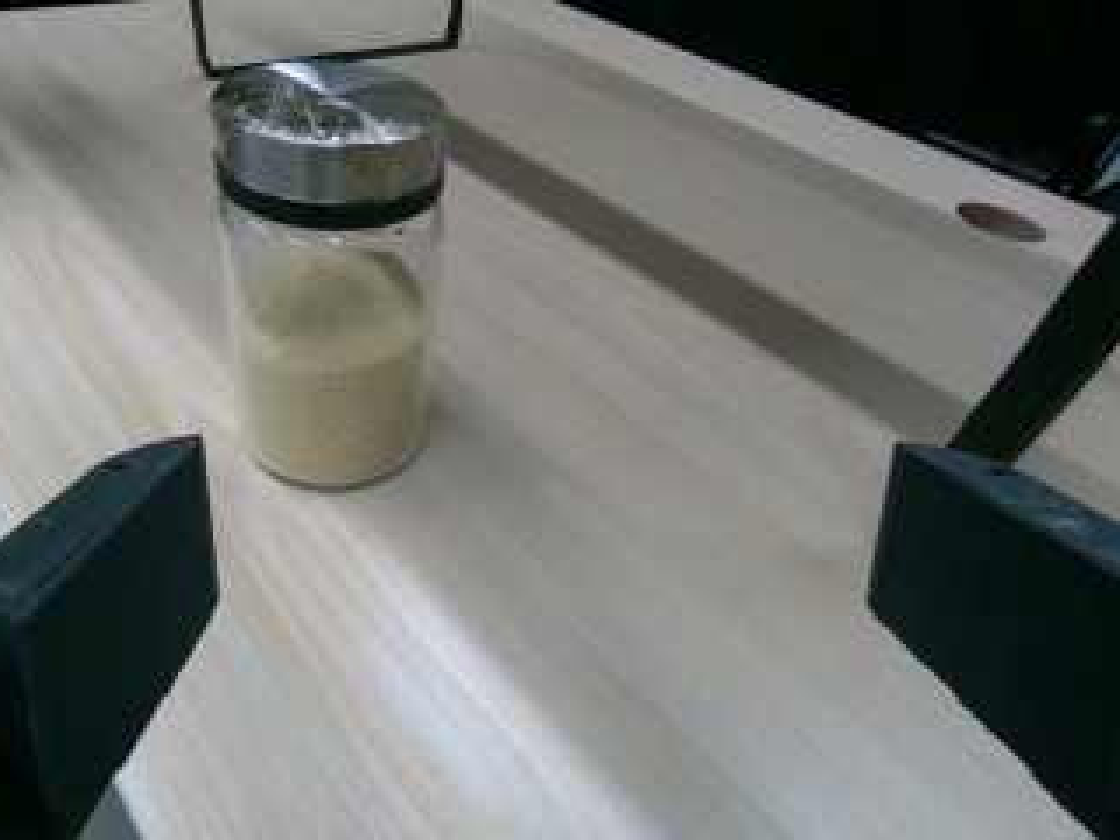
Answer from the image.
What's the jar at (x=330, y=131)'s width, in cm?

7.0 centimeters.

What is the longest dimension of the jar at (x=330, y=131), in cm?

14.1 centimeters.

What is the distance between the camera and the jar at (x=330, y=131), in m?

0.218 meters.

